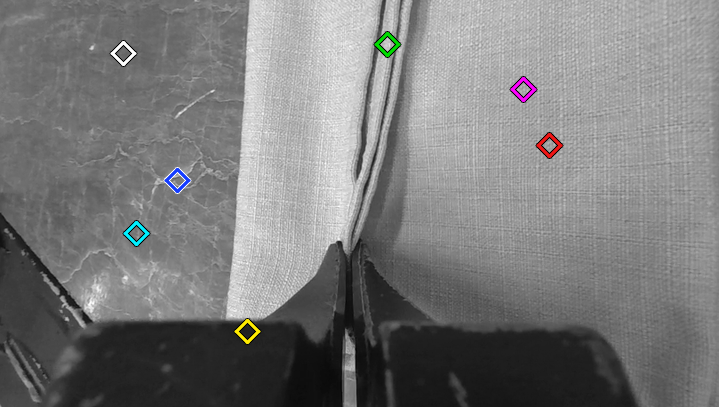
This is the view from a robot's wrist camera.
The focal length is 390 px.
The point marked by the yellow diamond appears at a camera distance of 3.4cm.
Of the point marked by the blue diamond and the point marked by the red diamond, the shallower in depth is the point marked by the red diamond.
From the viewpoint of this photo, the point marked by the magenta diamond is 12.9cm away.
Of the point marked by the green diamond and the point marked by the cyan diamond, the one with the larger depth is the point marked by the cyan diamond.
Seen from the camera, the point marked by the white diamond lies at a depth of 24.4cm.
